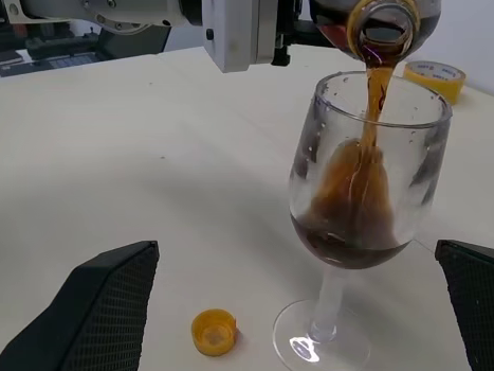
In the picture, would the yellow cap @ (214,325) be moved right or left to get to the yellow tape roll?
right

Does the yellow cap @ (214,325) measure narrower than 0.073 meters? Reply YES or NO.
YES.

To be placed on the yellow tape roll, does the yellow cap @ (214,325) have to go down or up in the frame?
up

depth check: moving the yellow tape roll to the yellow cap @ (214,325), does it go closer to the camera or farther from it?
closer

